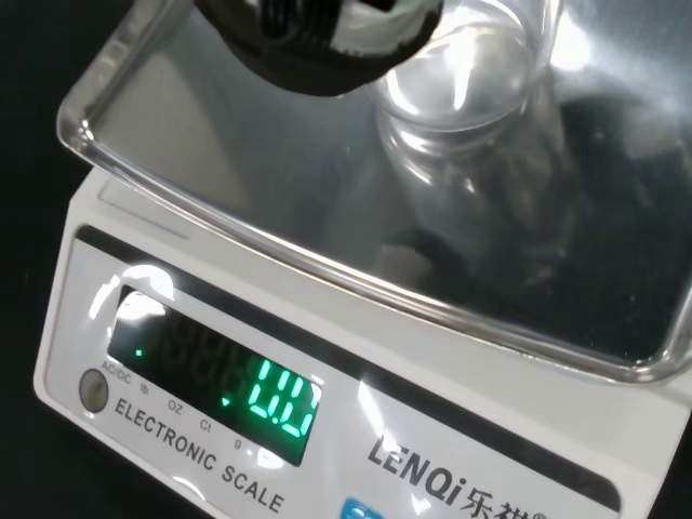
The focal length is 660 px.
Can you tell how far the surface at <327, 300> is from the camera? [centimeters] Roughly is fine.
roughly 18 cm
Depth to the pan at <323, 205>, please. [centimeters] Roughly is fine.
roughly 18 cm
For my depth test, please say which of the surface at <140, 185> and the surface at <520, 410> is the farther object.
the surface at <140, 185>
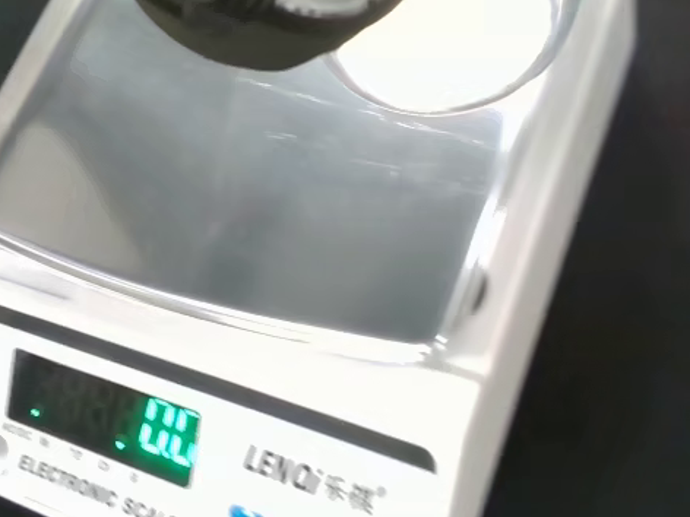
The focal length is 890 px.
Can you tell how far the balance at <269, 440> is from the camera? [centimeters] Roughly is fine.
roughly 27 cm
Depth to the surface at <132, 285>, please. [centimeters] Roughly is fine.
roughly 27 cm
